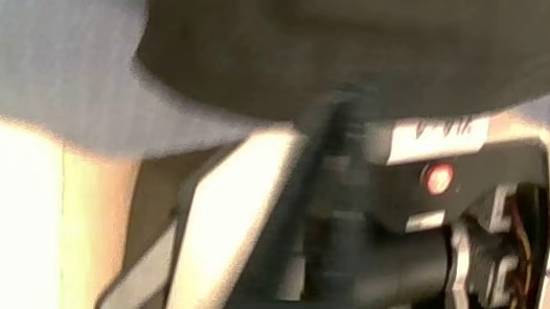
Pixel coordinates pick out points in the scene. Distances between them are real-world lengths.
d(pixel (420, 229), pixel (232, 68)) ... 0.519m
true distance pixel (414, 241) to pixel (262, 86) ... 0.529m
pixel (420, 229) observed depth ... 0.666m
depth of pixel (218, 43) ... 0.177m
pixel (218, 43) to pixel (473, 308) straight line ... 0.636m
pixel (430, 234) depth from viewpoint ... 0.690m
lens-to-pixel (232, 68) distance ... 0.181m
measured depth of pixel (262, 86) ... 0.184m
